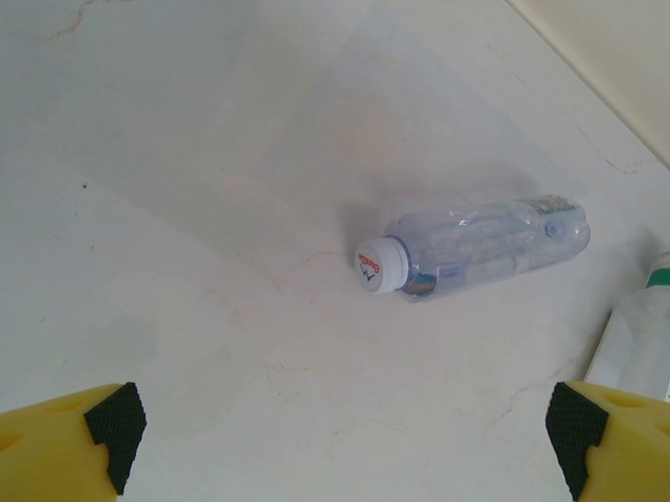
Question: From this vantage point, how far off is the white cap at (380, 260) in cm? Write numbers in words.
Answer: twenty-three centimetres

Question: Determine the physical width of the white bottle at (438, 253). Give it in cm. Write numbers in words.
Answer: five centimetres

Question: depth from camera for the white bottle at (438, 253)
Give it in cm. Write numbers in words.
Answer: twenty-four centimetres

